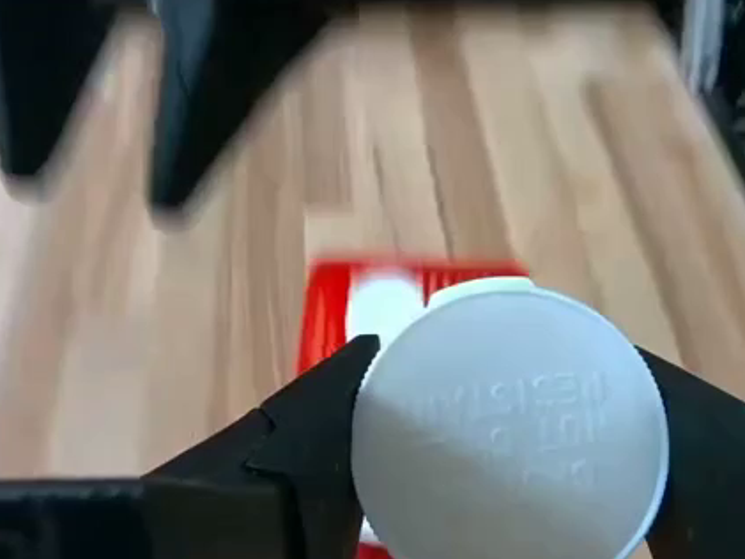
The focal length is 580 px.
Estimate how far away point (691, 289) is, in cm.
37.1
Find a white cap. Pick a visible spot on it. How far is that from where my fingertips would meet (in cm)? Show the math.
Where the fingertips would meet: pixel (501, 370), depth ~ 11.0 cm
White cap: pixel (508, 460), depth ~ 7.8 cm
Forward = object depth - fingertip depth = 7.8 - 11.0 = -3.2 cm
Right of the fingertips ~ -0.2 cm
Down from the fingertips ~ 0.7 cm
Distance = sqrt(forward**2 + right**2 + down**2) = sqrt((-3.2)**2 + (-0.2)**2 + 0.7**2) = 3.3 cm
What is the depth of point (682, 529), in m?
0.08
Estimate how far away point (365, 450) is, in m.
0.08
